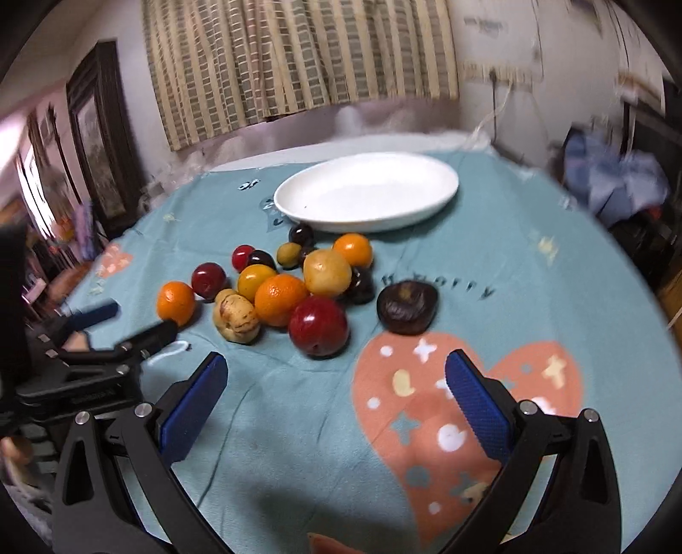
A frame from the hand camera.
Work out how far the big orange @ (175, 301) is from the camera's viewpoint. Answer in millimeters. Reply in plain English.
Relative to the camera, the big orange @ (175, 301) sits at a depth of 214 millimeters.

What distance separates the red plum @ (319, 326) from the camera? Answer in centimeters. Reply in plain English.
From the viewpoint of this photo, the red plum @ (319, 326) is 16.7 centimeters away.

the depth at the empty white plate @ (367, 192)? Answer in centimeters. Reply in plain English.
Measured from the camera, the empty white plate @ (367, 192) is 37.5 centimeters away.

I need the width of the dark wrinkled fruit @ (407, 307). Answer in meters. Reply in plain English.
The dark wrinkled fruit @ (407, 307) has a width of 0.044 meters.

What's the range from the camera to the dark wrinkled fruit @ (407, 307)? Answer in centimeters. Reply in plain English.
The z-distance from the camera to the dark wrinkled fruit @ (407, 307) is 17.8 centimeters.

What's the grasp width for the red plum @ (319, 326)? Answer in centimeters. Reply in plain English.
The red plum @ (319, 326) measures 4.1 centimeters across.

